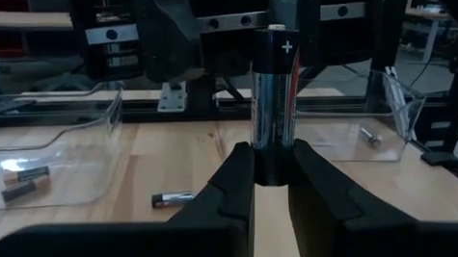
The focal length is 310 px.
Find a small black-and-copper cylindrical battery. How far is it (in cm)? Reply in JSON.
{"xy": [38, 185], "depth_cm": 34.6}
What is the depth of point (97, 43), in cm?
18.5
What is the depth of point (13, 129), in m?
0.53
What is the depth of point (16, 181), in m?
0.34
